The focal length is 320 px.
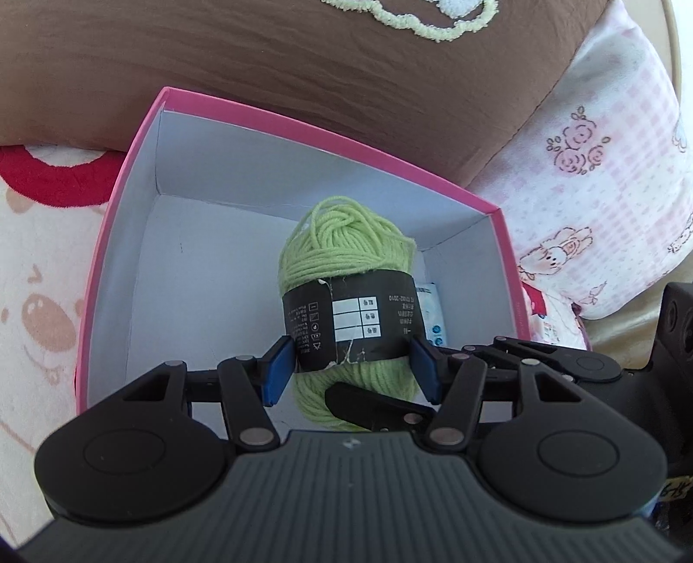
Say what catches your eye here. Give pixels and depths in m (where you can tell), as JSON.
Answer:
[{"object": "pink checked pillow", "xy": [607, 173], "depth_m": 0.290}, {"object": "green yarn skein", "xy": [346, 269], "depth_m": 0.139}, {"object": "open pink box", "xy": [129, 173], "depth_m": 0.120}, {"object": "printed blanket", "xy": [39, 282]}]

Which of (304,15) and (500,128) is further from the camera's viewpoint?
(500,128)

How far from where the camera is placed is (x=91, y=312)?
94mm

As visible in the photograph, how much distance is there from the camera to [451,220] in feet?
0.956

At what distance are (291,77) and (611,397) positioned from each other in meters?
0.261

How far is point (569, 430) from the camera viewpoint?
0.053 meters

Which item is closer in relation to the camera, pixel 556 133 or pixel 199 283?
pixel 199 283

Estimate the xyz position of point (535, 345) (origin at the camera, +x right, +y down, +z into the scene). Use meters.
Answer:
(0.115, 0.049, 0.172)

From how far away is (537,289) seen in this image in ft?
1.607

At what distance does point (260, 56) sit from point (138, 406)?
200 millimetres

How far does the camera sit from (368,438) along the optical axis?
6.0cm

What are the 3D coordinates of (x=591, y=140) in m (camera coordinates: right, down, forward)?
(0.269, -0.141, 0.264)

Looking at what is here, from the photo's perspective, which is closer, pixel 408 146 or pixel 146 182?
pixel 146 182

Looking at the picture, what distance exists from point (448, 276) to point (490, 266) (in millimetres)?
51

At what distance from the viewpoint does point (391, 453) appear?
2.21 inches

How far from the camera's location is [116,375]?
0.452ft

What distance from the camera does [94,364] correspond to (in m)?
0.096

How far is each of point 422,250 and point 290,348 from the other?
247 mm
